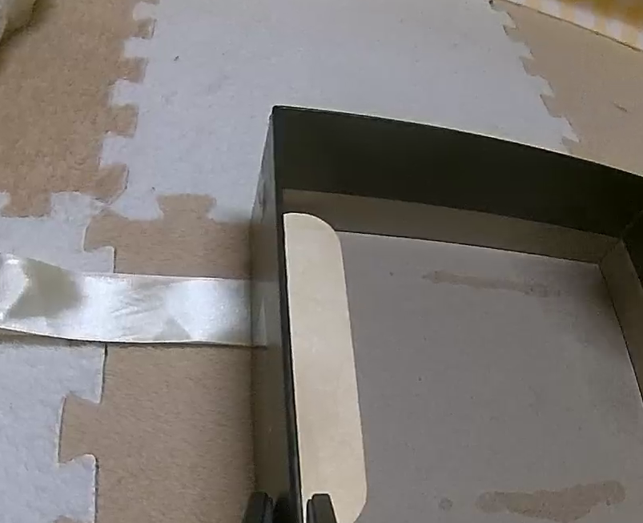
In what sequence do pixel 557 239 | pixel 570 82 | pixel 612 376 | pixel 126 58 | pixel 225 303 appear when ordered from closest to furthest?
1. pixel 225 303
2. pixel 612 376
3. pixel 557 239
4. pixel 126 58
5. pixel 570 82

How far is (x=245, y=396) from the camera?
0.22m

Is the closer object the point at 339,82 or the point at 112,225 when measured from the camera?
the point at 112,225

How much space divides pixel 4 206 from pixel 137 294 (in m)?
0.08

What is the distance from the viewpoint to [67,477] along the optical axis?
7.36 inches

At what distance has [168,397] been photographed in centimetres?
21.5

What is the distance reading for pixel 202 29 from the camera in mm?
364

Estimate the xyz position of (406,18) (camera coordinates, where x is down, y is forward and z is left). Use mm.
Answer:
(-187, 428, -65)

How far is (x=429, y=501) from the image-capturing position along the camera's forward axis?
0.21m

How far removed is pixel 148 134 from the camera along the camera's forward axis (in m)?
0.30

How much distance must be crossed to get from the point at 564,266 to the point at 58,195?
10.14 inches

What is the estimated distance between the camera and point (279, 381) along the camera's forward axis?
15.9 cm

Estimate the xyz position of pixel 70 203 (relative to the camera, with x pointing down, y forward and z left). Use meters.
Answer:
(-0.030, 0.259, 0.115)

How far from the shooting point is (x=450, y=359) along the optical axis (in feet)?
0.82

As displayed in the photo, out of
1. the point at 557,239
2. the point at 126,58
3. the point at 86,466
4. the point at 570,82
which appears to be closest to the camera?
the point at 86,466

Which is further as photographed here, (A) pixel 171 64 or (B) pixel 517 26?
(B) pixel 517 26

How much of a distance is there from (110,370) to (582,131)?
0.35 metres

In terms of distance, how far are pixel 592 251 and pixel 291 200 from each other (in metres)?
0.17

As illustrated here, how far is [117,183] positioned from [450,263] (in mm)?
162

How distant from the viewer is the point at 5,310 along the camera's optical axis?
210mm

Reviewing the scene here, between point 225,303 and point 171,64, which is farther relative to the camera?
point 171,64

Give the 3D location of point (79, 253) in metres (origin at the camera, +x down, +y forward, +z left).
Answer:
(-0.006, 0.243, 0.103)

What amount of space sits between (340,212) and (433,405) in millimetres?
94
